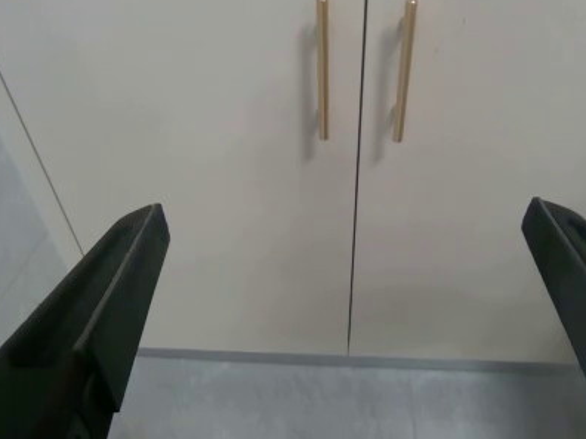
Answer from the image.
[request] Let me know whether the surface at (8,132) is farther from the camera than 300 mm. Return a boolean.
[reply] True
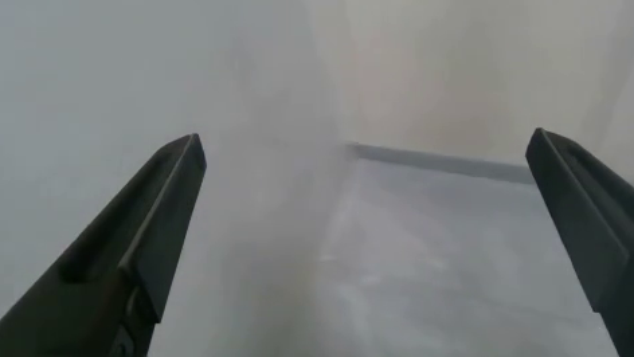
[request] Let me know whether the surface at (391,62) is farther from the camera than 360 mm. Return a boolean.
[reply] True
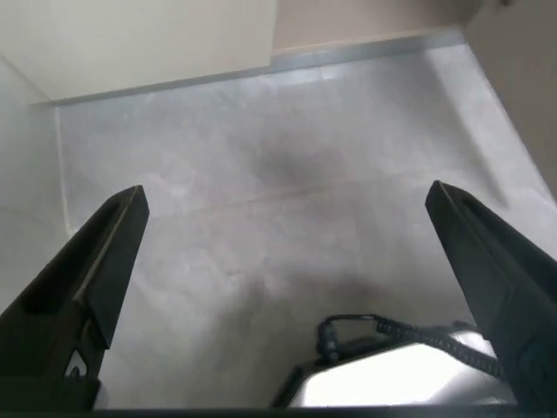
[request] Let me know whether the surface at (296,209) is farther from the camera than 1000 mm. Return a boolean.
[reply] False
